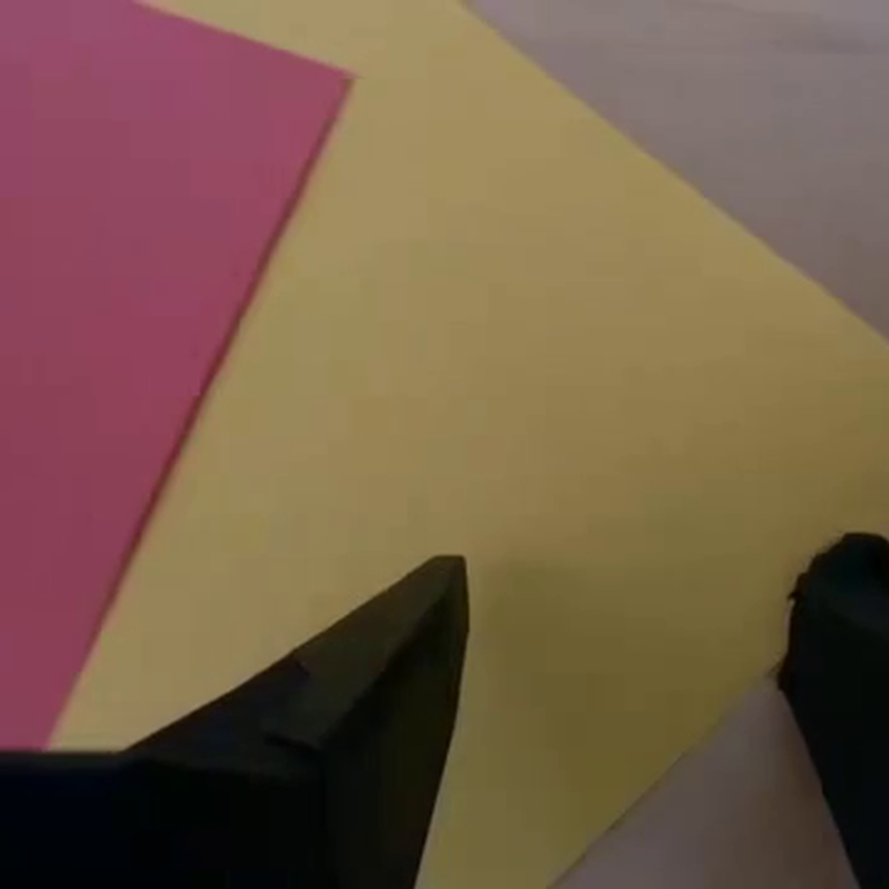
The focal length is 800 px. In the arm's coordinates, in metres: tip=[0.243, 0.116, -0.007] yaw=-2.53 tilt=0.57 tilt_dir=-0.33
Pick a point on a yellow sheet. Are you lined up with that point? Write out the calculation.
Yellow sheet: pixel (571, 396)
Going straight down, the gripper lands at: (625, 584)
Gap right in the image ≈ -0.007 m
Gap up in the image ≈ 0.026 m
Image right, in the arm's axes = (cos(yaw), sin(yaw)) = (cos(-2.53), sin(-2.53)) = (-0.819, -0.574)
Image up, in the arm's axes = (-sin(yaw), cos(yaw)) = (0.574, -0.819)
Move = gap right × image right + gap up × image up = -0.007 × (-0.819, -0.574) + 0.026 × (0.574, -0.819) = (0.021, -0.017) m
Target = tip + move = (0.243, 0.116) + (0.021, -0.017) = (0.264, 0.099) m
Length of the move = √(0.021² + (-0.017)²) = 0.027 m
Lined up (within 0.02 m)? 0.027 ≥ 0.02, so no
